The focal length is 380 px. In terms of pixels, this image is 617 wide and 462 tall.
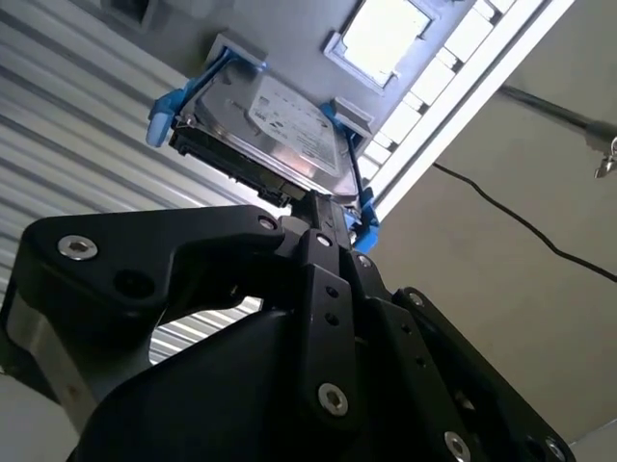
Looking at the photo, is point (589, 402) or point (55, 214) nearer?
point (55, 214)

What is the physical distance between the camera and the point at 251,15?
28.0 centimetres

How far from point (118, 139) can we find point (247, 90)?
16.7 centimetres

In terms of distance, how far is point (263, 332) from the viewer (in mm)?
83

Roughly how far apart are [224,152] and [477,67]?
0.767ft

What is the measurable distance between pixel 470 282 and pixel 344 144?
149.1 cm

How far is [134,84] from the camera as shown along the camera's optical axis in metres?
0.31

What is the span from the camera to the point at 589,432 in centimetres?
234.1

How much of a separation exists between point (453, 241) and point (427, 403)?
147.6 centimetres

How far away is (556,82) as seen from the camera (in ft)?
3.47

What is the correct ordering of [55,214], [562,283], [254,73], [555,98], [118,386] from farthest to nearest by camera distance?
[562,283] → [555,98] → [55,214] → [254,73] → [118,386]

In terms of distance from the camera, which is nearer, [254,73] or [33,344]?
[33,344]

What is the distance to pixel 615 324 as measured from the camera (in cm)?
174.9

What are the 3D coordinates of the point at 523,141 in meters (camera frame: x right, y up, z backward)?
(0.688, 0.281, -1.205)

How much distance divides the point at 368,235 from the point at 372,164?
0.550 feet

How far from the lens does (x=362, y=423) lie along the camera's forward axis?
6.4 cm

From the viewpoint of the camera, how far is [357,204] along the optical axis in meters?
0.21

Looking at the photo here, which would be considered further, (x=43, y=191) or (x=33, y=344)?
(x=43, y=191)

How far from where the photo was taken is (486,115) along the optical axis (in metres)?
1.15

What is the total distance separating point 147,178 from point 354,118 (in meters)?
0.20

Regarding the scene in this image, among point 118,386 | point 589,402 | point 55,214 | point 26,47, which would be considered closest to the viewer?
point 118,386

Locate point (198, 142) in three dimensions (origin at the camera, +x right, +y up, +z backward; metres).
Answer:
(-0.049, 0.039, -0.172)

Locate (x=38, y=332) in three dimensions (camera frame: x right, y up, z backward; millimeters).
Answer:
(-51, -19, -71)
